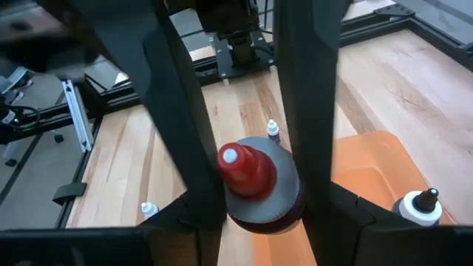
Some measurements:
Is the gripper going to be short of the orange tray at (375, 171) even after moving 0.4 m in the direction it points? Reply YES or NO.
NO
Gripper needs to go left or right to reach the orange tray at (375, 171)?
right
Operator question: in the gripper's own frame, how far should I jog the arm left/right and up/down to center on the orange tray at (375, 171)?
0.179 m to the right; 0.107 m down
